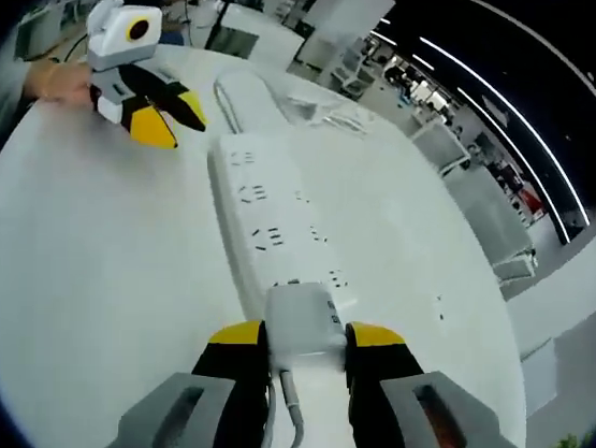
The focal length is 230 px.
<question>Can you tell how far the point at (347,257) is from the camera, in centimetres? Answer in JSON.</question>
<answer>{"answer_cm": 25.2}</answer>
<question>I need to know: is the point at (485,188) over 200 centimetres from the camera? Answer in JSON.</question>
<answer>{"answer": false}</answer>
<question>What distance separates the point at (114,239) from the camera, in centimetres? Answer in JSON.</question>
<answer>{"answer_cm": 13.3}</answer>
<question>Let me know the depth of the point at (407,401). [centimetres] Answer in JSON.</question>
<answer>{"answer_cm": 4.4}</answer>
